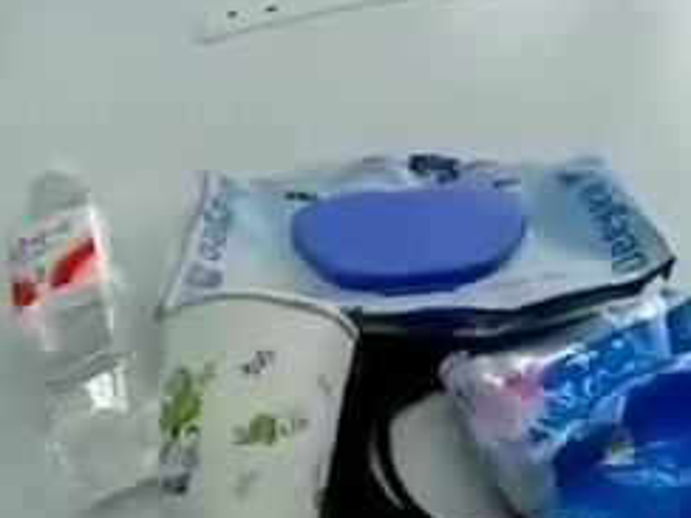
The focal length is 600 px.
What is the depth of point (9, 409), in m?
0.236
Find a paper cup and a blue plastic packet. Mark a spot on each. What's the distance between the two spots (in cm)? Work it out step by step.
Paper cup: pixel (256, 360), depth ≈ 18.5 cm
Blue plastic packet: pixel (627, 434), depth ≈ 20.9 cm
Offset in the image plane ≈ 13.4 cm
Depth offset = 20.9 − 18.5 = 2.4 cm
Distance = √(offset in the image plane² + depth offset²) = √(13.4² + 2.4²) = 13.6 cm
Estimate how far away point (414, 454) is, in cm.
23.2
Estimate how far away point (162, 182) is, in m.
0.326
